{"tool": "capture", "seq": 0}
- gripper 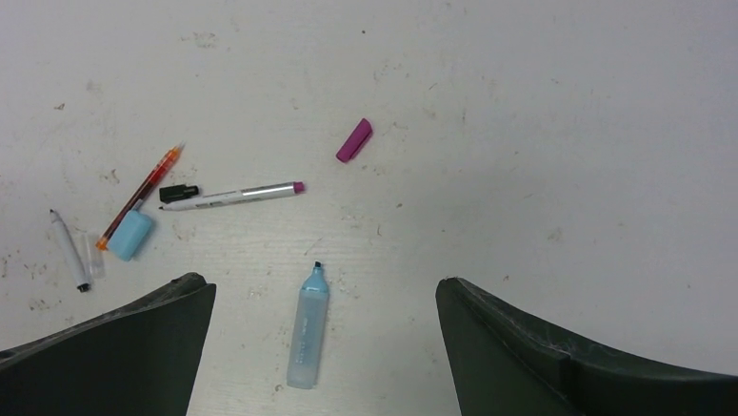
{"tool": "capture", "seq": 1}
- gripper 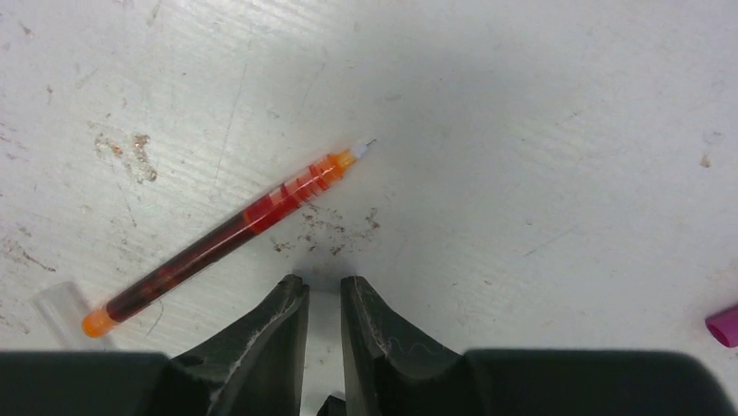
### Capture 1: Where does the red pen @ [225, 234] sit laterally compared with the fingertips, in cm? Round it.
Left by 3 cm

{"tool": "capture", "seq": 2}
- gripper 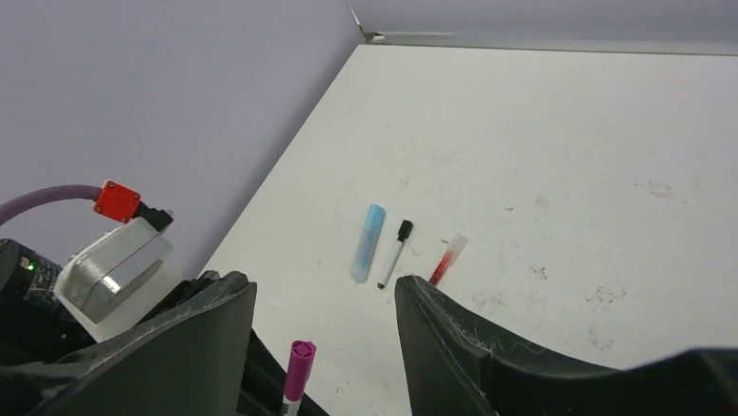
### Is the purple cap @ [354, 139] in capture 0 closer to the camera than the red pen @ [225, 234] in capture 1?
No

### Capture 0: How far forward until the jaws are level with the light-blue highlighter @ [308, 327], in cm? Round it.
8 cm

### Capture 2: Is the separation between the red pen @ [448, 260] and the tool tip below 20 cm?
No

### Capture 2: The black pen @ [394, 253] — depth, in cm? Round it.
58 cm

